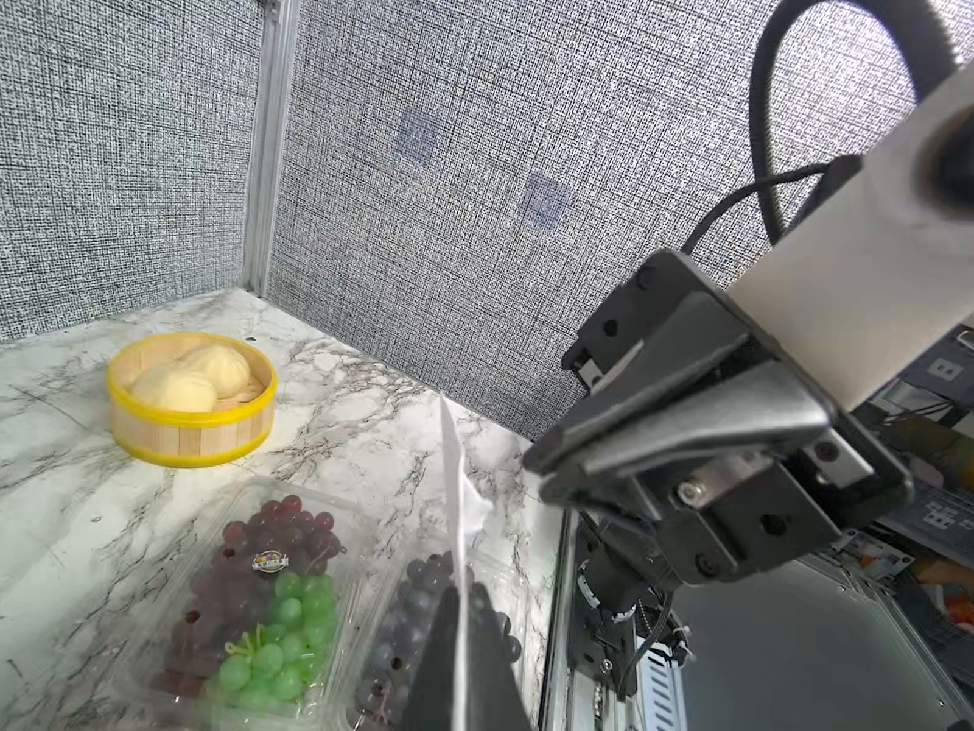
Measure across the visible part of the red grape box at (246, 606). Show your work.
Real span ≈ 15.8 cm
Edge pixels: (177, 572), (344, 654)
Span in the image = sqrt((344 - 177)^2 + (654 - 572)^2) = 186 px
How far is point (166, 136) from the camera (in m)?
0.568
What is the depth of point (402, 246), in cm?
72.4
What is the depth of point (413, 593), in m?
0.331
